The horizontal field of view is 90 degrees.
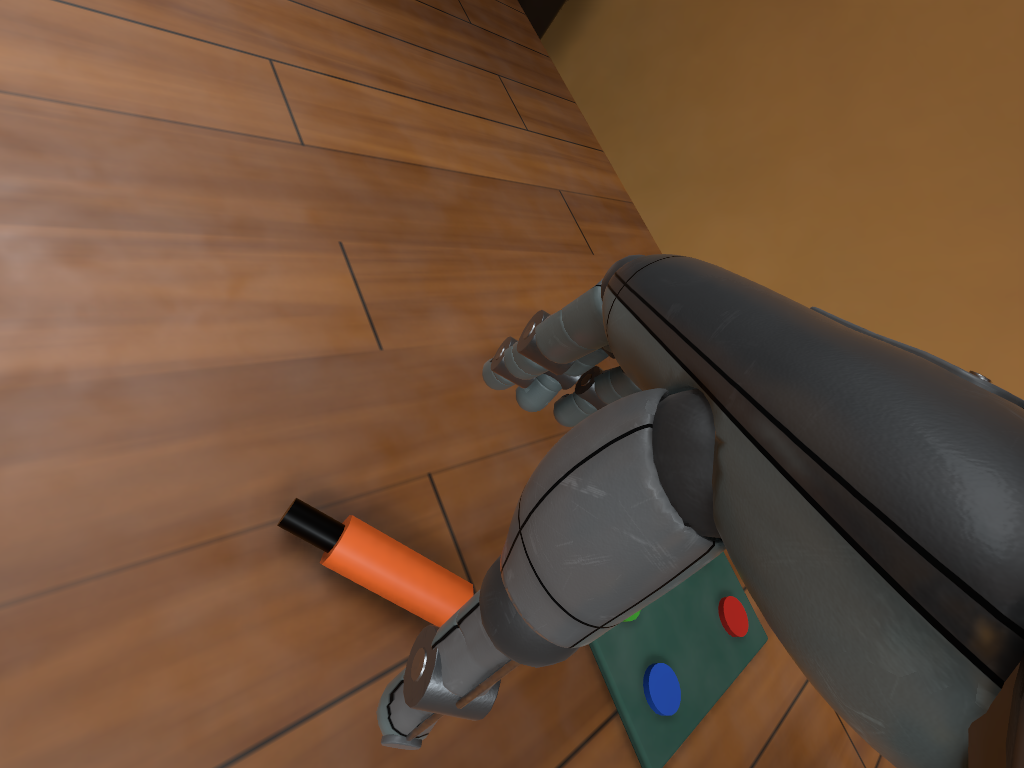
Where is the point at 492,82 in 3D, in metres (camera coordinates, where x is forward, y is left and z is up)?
(0.616, 0.023, 0.363)

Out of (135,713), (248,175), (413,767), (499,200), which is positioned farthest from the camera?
(499,200)

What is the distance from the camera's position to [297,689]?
235 millimetres

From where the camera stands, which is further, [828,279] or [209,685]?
[828,279]

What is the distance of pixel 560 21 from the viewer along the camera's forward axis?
98.5 centimetres

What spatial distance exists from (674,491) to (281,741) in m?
0.23

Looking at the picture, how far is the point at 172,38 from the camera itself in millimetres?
366

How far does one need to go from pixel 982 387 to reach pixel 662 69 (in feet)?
3.14

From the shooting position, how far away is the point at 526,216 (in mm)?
525

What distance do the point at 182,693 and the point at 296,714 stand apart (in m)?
0.05

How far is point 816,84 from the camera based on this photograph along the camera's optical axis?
697mm

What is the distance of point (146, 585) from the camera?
0.22m

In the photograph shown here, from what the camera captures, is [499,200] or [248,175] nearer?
[248,175]

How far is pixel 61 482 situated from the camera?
220 mm

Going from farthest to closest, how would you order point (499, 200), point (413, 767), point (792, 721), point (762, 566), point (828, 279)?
point (828, 279), point (499, 200), point (792, 721), point (413, 767), point (762, 566)

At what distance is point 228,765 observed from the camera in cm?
21.0

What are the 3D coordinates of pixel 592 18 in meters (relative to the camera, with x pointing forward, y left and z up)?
(0.934, -0.147, 0.667)

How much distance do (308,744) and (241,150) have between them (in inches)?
14.20

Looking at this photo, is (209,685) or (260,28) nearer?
(209,685)

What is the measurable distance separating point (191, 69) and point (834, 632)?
1.559 ft

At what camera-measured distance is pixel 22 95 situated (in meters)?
0.29

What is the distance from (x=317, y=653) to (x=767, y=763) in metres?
0.34

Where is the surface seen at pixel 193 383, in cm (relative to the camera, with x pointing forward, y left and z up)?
(26.9, 16.7, 0.0)
